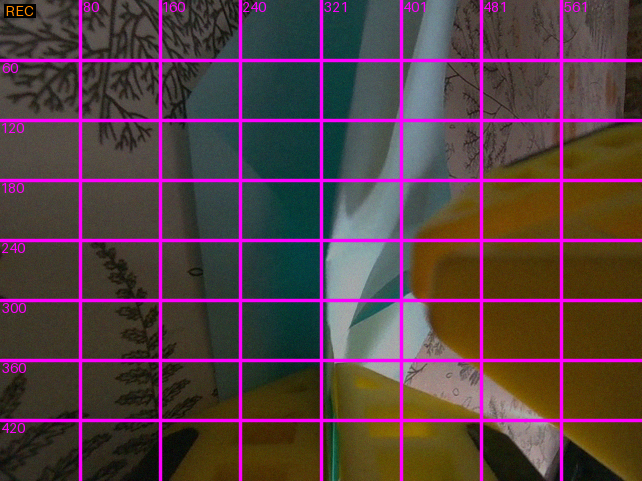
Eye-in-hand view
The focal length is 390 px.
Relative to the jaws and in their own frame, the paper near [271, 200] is thirteen millimetres to the left, forty-two millimetres up and twelve millimetres forward.
